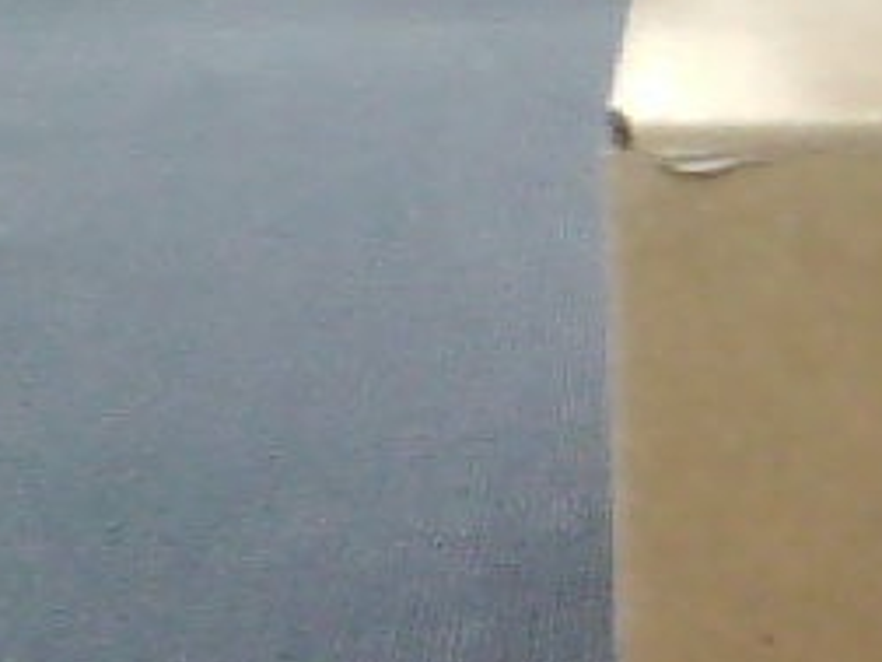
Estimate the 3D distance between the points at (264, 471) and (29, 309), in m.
0.152
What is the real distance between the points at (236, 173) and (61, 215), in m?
0.073
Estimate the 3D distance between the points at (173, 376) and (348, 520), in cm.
10.3
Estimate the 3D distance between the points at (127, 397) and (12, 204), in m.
0.196
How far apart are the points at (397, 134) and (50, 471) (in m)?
0.302
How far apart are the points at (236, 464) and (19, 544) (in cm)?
5.8
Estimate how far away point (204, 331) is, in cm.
50.7
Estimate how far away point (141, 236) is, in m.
0.590
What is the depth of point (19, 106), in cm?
74.4
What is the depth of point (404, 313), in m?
0.517
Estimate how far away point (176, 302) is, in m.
0.535
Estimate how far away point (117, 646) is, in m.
0.348
